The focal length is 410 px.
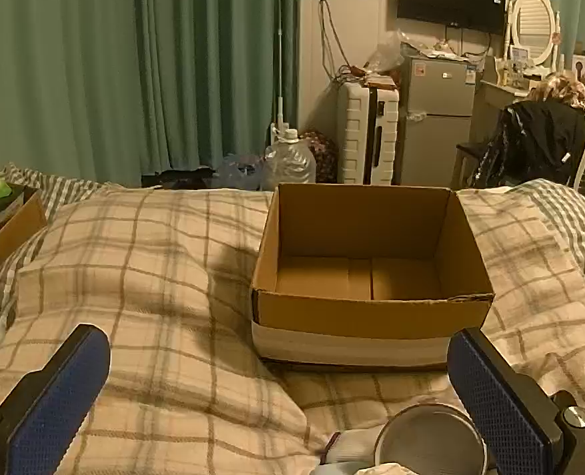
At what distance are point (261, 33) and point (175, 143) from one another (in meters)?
0.86

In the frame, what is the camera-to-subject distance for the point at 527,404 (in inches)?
2.85

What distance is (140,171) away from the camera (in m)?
2.28

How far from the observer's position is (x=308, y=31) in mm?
2153

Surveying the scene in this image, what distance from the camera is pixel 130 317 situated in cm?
37.0

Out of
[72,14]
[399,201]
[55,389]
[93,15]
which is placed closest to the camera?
[55,389]

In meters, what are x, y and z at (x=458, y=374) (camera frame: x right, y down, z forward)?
(0.046, 0.038, 0.103)

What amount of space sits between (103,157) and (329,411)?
1.66 m

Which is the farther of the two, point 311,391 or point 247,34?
point 247,34

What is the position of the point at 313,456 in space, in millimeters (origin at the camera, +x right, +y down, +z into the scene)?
(17, 168, 283)

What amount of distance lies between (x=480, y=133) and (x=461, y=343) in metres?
2.37

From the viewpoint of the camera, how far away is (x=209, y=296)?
0.42 meters

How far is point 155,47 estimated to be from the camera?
2.09 metres

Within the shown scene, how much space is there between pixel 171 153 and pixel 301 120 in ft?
2.73

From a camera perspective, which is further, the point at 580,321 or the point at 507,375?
the point at 580,321

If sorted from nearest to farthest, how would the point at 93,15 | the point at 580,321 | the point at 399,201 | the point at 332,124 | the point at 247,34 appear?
the point at 580,321 < the point at 399,201 < the point at 93,15 < the point at 247,34 < the point at 332,124

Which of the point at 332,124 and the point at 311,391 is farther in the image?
the point at 332,124

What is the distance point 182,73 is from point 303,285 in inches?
82.90

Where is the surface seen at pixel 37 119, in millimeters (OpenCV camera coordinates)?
(-795, -360, 1062)

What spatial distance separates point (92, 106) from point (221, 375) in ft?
5.14

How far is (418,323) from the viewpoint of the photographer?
1.129 feet

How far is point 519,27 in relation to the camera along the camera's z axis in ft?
6.83

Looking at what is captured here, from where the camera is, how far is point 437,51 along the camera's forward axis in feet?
6.62
